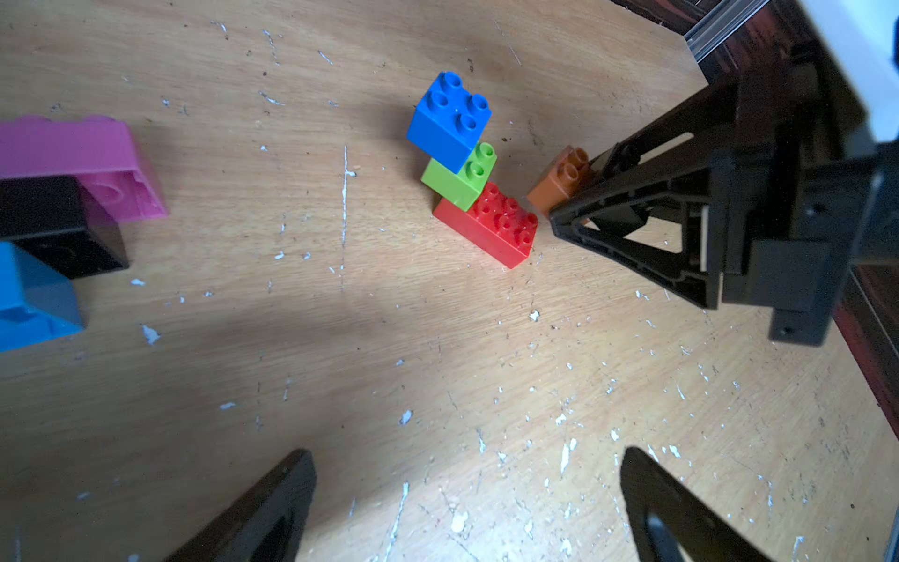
**Specify the displacement of the fingertips to the lime green brick, resolved along the gripper's left-right, up-down and forward-back axes.
(A) right by 0 centimetres, down by 5 centimetres, forward by 11 centimetres
(B) right by 0 centimetres, up by 5 centimetres, forward by 11 centimetres**
(B) right by 0 centimetres, up by 5 centimetres, forward by 11 centimetres

